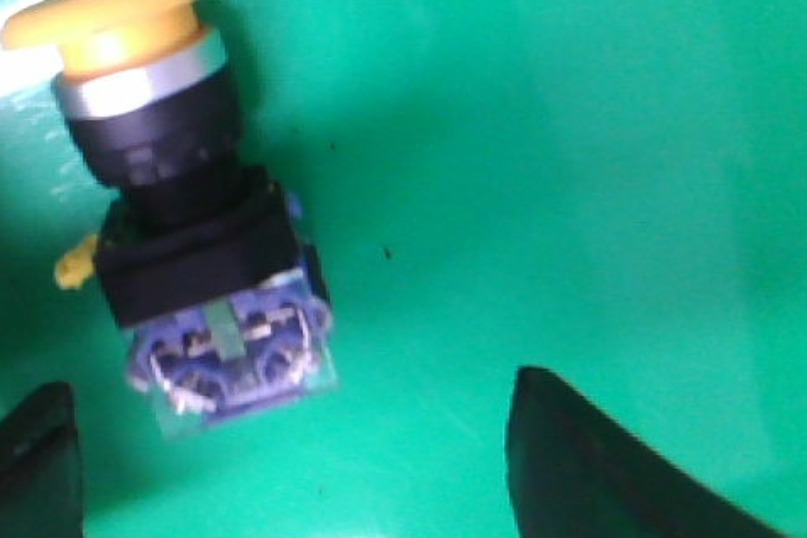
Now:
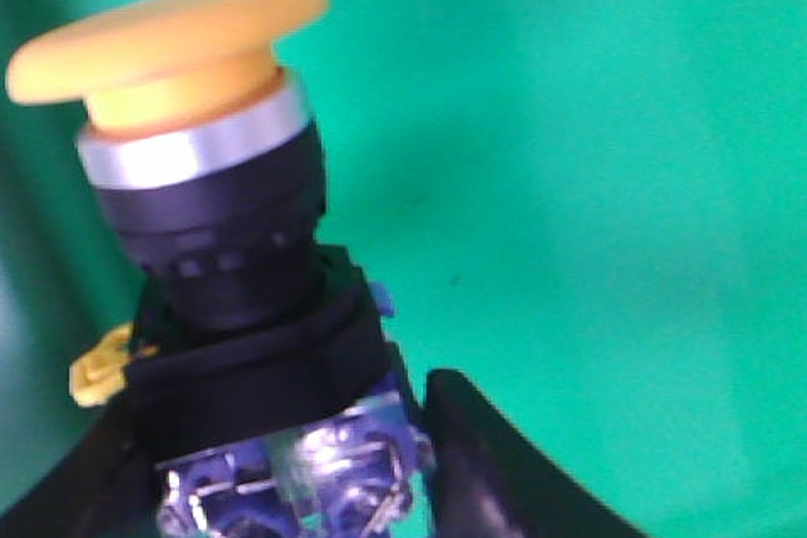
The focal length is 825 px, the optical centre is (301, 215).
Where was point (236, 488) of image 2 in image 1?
moved
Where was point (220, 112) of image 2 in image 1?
moved
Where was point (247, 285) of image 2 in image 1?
moved
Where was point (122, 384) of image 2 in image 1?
on the gripper
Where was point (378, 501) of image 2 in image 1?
moved
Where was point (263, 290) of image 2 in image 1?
moved
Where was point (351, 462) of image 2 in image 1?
moved
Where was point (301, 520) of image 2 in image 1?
moved
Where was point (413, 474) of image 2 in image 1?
moved
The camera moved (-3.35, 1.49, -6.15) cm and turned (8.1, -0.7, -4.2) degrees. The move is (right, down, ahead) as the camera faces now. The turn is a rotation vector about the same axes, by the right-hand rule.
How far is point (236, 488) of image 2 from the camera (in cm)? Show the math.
In image 1: it moved, so can't triangulate
Estimated depth ≈ 10.2 cm
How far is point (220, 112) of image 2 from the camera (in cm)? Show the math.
In image 1: it moved, so can't triangulate
Estimated depth ≈ 9.1 cm
